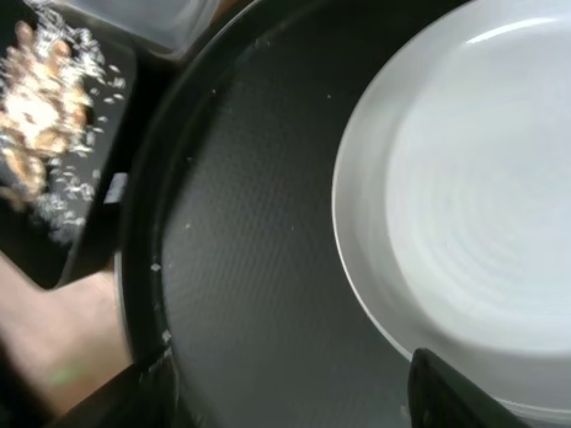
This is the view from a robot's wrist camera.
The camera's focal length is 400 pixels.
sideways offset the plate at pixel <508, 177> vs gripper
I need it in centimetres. Roughly 11 centimetres to the right for the plate at pixel <508, 177>.
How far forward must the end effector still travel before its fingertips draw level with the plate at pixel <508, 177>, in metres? 0.11 metres ahead.
